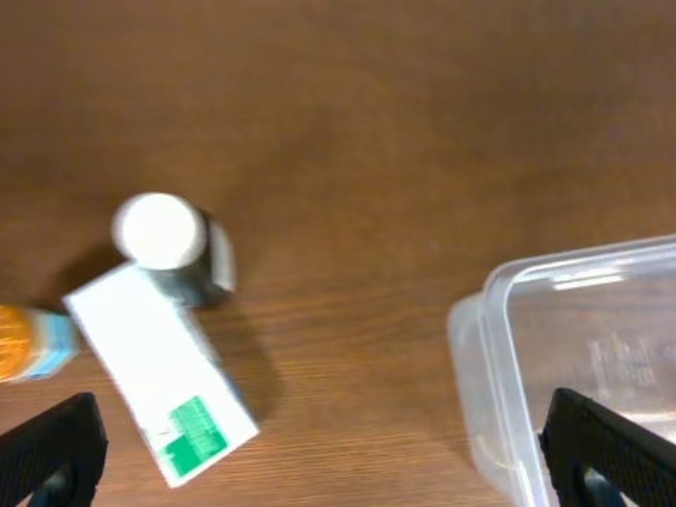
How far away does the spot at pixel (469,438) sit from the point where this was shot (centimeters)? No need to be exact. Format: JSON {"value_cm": 28}
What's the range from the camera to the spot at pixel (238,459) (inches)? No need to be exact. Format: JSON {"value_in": 11}
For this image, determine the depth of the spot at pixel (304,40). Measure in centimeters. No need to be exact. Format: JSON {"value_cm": 33}
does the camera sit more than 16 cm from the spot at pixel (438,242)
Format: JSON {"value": true}
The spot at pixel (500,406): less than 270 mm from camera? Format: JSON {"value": true}
